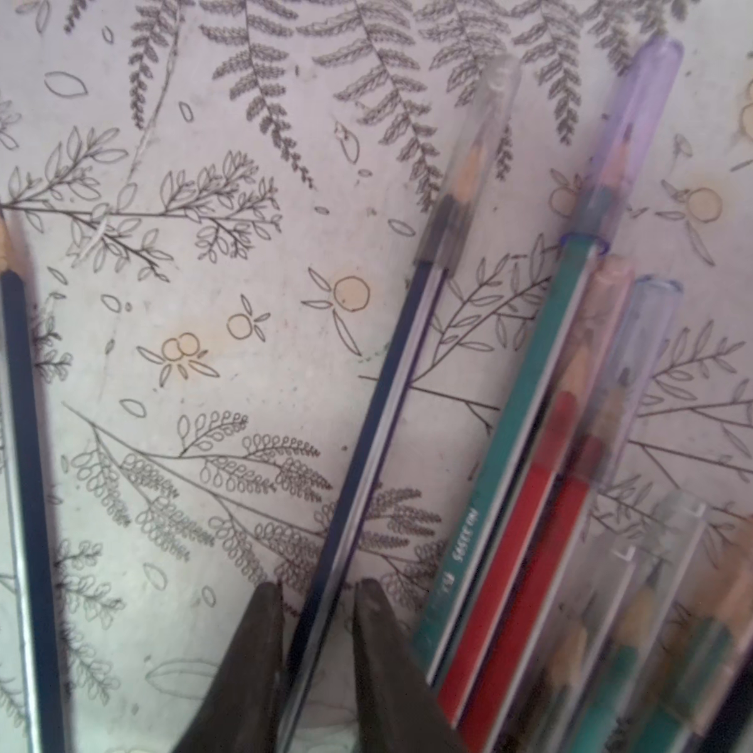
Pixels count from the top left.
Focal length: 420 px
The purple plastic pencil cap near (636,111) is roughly 0.012 metres across.
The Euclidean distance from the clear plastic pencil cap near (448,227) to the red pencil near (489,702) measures 0.101 metres.
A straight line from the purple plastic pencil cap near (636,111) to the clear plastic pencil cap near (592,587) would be 0.108 metres long.
